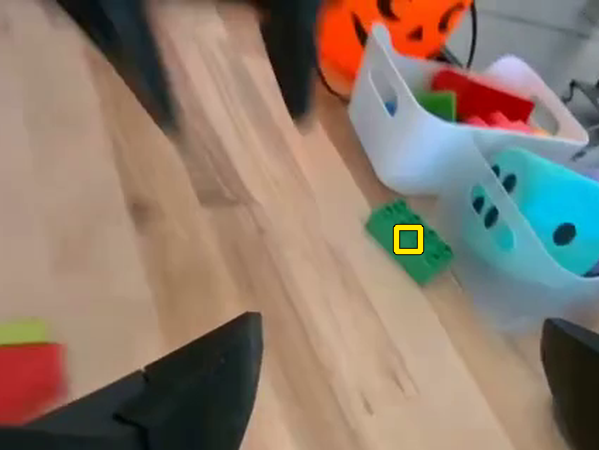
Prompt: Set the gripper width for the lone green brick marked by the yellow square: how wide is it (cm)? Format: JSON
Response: {"answer_cm": 3.7}

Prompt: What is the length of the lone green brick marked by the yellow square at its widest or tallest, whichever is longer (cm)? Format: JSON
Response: {"answer_cm": 6.7}

